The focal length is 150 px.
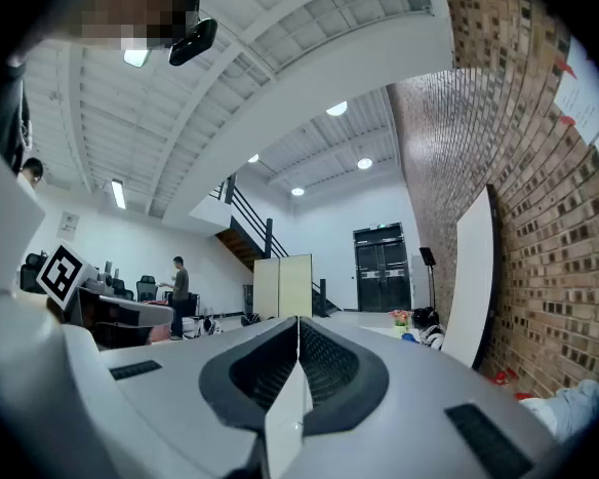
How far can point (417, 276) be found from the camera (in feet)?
12.589

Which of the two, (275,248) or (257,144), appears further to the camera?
(275,248)

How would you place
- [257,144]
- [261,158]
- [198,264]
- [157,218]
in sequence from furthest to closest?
1. [261,158]
2. [198,264]
3. [157,218]
4. [257,144]

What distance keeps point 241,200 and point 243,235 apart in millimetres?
1509

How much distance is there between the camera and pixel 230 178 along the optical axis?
13.505 feet

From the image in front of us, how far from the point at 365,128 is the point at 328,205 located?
3.599 metres

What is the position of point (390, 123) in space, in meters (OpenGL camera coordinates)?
(2.702, 3.490, -3.623)

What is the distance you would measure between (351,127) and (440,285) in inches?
208.39

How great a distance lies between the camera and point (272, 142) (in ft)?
4.607

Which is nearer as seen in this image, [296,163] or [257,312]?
[257,312]

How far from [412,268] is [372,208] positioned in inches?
114.67

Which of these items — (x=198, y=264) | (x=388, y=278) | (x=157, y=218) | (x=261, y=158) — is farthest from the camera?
(x=261, y=158)

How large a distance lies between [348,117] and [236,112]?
4349 mm

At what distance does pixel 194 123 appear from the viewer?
55.28 inches

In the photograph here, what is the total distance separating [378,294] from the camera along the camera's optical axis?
5.169m

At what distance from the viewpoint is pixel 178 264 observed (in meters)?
2.483

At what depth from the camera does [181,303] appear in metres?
2.372

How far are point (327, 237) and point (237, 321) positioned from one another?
4.839m

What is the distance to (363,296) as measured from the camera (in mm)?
5461

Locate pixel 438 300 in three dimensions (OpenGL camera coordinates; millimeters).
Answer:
(3158, -1356, -2662)

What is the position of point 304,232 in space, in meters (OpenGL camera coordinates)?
(0.225, 0.354, -7.548)

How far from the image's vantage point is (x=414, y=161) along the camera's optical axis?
293.3cm

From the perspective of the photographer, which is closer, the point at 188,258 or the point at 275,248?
the point at 188,258
